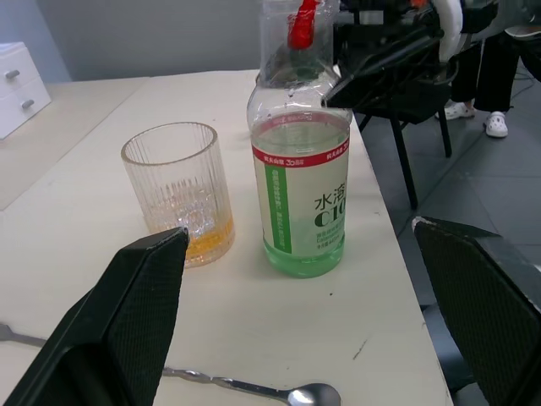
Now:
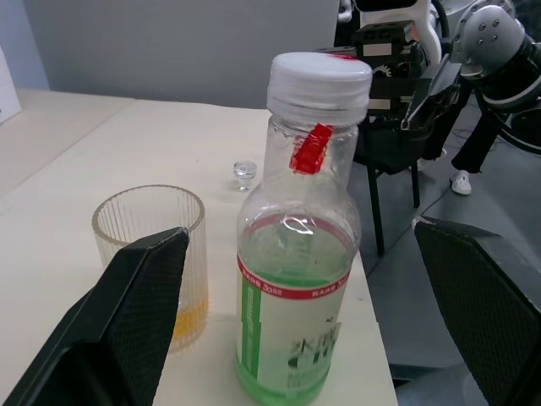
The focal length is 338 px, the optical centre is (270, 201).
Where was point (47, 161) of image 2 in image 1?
[80, 138]
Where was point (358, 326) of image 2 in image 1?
[376, 234]
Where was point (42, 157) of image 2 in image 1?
[75, 135]
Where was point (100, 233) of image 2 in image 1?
[128, 160]
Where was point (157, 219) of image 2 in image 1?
[178, 153]
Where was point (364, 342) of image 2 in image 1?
[382, 245]
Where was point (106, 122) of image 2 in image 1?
[127, 99]
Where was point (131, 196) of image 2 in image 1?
[151, 133]
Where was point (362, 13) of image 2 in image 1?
out of view
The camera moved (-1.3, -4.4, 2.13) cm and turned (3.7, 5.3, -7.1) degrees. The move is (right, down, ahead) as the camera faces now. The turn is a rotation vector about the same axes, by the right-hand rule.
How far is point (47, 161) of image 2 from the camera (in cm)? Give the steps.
Same point in image 1: (80, 138)
Lens distortion: small
Without the rotation = (80, 138) rotated by (-3.7, -5.3, 7.1) degrees = (48, 131)
Disparity in y = 131 - 161 = -30 px
Pixels from centre = 131 - 201 = -70 px
Depth = (focal length * move down - pixels from centre * move ahead) / disparity = (338 * (-4.4) - (-70) * 2.13) / (-30) = (-1487.2 - (-149.1)) / (-30) = -1338.1 / (-30) = 44.6 cm
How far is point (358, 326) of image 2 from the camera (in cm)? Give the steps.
Same point in image 1: (376, 234)
Lens distortion: small
Without the rotation = (376, 234) rotated by (-3.7, -5.3, 7.1) degrees = (337, 266)
Disparity in y = 266 - 326 = -60 px
Pixels from centre = 266 - 201 = 65 px
Depth = (focal length * move down - pixels from centre * move ahead) / disparity = (338 * (-4.4) - 65 * 2.13) / (-60) = (-1487.2 - 138.45) / (-60) = -1625.65 / (-60) = 27.1 cm
